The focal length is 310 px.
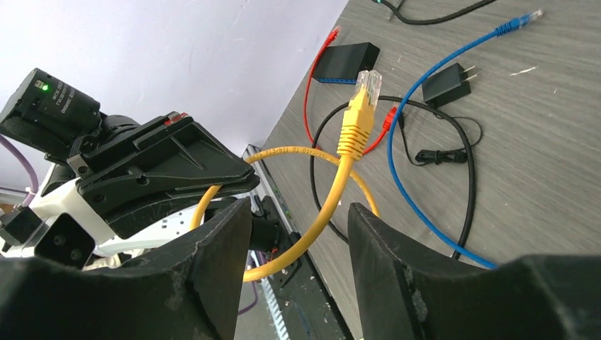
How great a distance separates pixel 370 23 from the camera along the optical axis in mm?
565

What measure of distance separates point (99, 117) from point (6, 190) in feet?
2.00

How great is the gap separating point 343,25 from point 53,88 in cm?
53.4

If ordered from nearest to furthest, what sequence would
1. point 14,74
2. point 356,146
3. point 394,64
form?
point 356,146 → point 394,64 → point 14,74

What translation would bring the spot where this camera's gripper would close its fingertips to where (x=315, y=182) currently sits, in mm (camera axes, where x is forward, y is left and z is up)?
(414, -26, -4)

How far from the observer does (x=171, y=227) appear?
19.97 inches

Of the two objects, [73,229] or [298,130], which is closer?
[73,229]

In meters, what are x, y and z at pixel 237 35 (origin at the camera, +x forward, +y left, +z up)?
(0.665, 0.142, 0.297)

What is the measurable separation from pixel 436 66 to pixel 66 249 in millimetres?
421

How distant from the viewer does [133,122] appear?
30.5cm

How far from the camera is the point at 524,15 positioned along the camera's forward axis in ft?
1.08

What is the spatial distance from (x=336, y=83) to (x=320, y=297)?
1.269ft

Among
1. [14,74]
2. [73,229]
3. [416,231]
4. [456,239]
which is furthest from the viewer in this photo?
[14,74]

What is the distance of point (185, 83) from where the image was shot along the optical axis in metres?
0.68

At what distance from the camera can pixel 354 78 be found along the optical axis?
1.693 ft

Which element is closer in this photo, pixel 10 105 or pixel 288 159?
pixel 10 105

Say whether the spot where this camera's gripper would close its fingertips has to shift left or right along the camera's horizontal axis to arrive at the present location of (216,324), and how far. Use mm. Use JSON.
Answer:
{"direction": "left", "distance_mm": 22}

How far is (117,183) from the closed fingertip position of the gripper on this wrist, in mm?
147

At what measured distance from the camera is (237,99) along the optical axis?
74.8 cm

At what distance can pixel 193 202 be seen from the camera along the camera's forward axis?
0.787 feet

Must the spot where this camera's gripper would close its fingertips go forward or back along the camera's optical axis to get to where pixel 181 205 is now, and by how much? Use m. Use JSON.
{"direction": "forward", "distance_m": 0.090}

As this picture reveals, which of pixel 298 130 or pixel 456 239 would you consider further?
pixel 298 130

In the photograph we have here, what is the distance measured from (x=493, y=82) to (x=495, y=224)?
16.4 cm

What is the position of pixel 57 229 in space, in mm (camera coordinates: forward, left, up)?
(223, 180, -43)

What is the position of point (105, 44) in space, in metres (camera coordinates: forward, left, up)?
(0.591, 0.384, 0.247)

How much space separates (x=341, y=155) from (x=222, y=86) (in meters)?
0.64

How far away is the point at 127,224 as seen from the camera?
0.783ft
